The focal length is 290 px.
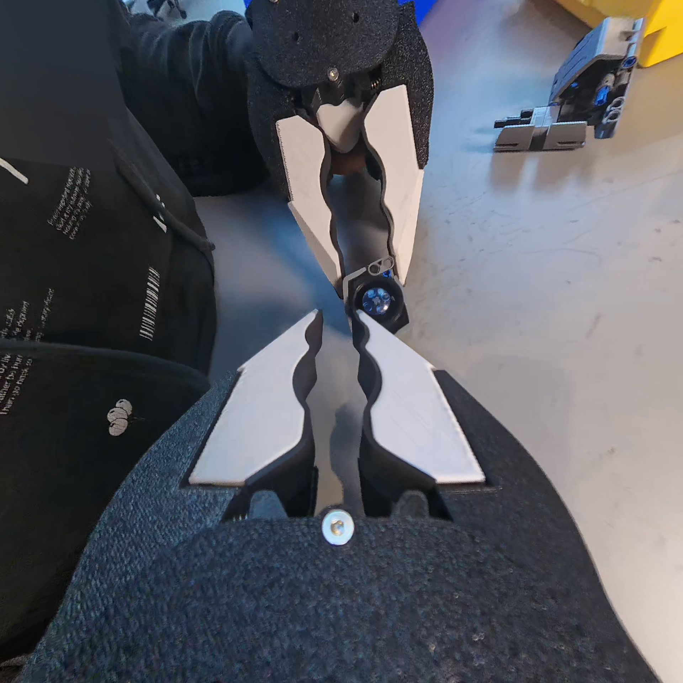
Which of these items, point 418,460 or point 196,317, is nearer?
point 418,460

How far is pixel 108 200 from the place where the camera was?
0.549 ft

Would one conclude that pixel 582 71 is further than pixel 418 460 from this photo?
Yes

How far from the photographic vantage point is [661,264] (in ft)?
0.513

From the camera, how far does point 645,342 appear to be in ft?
0.477

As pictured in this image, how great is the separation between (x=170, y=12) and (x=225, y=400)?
4.347 metres

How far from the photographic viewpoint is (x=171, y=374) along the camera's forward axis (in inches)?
7.27

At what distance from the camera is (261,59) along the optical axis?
0.147 meters

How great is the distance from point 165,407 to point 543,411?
21.4 centimetres

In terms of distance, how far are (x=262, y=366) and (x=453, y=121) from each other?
27.9 cm

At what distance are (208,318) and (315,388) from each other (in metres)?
0.116

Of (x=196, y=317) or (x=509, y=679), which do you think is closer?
(x=509, y=679)

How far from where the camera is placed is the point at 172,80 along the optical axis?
25.5cm

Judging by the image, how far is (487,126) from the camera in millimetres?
234

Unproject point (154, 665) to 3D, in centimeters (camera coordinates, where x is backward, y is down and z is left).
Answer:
(-3.8, 4.2, 2.5)

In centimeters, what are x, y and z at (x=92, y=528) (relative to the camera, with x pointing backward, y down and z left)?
(-14.7, 9.6, 12.8)

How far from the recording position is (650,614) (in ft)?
0.365
